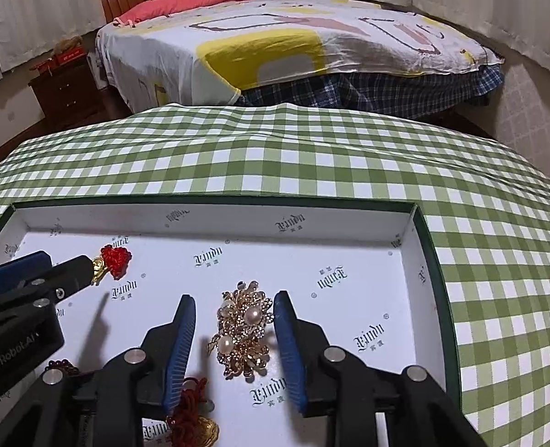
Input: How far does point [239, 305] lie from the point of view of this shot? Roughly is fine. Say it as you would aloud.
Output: fourteen centimetres
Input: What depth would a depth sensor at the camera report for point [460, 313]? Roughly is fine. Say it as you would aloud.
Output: fourteen centimetres
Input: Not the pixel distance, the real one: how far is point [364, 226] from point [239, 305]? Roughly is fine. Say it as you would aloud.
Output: nine centimetres
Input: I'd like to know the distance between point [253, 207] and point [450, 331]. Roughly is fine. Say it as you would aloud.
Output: thirteen centimetres
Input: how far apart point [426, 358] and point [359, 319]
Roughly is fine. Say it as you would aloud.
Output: four centimetres
